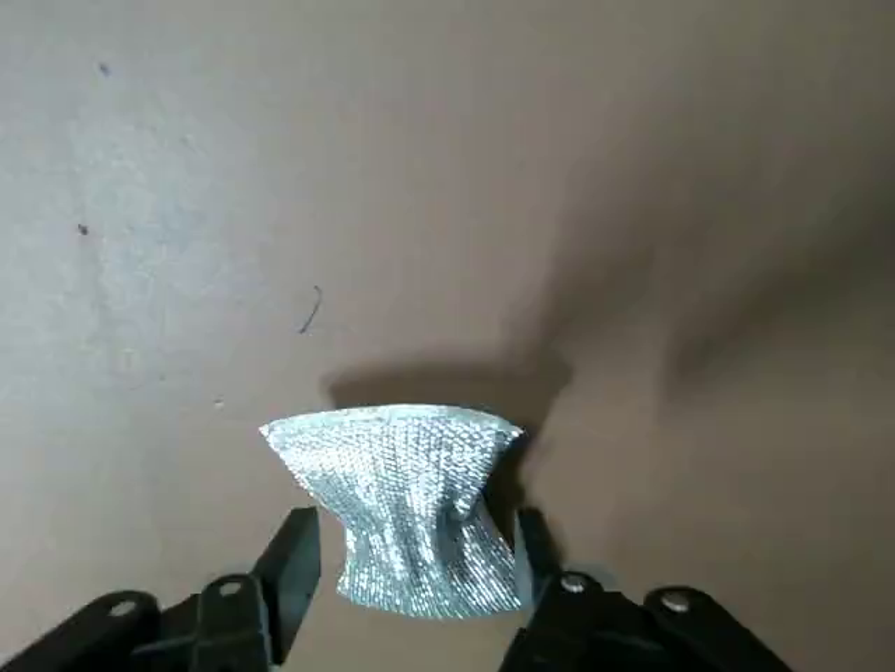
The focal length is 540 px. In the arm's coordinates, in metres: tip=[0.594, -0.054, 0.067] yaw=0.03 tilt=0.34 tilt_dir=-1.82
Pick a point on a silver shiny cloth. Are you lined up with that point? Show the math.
Silver shiny cloth: pixel (402, 469)
Spot straight below the gripper: (435, 450)
Gap right in the image ≈ -0.012 m
Gap up in the image ≈ -0.008 m
Image right, in the arm's axes = (cos(yaw), sin(yaw)) = (cos(0.03), sin(0.03)) = (1.000, 0.030)
Image up, in the arm's axes = (-sin(yaw), cos(yaw)) = (-0.030, 1.000)
Move = gap right · image right + gap up · image up = -0.012 · (1.000, 0.030) + (-0.008) · (-0.030, 1.000) = (-0.012, -0.008) m
New position = tip + move = (0.594, -0.054) + (-0.012, -0.008) = (0.582, -0.062) m
Length of the move = √((-0.012)² + (-0.008)²) = 0.014 m
Lined up (within 0.02 m)? 0.014 < 0.02, so yes
